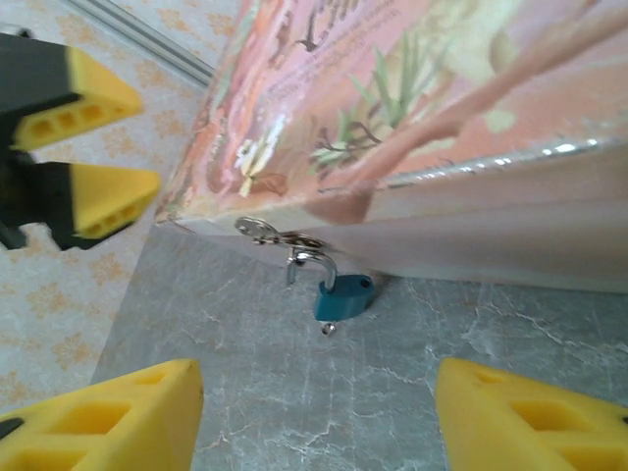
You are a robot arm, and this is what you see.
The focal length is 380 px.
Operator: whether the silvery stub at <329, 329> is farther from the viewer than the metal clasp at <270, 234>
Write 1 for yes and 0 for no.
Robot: 1
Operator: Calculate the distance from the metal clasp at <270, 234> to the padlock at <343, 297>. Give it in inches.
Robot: Approximately 2 in.
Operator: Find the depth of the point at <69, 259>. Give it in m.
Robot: Looks like 0.62 m.
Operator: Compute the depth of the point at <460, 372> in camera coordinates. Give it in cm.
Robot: About 8 cm.
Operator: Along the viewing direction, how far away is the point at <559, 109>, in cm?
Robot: About 5 cm.
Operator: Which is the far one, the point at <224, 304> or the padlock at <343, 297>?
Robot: The point at <224, 304>, by depth.
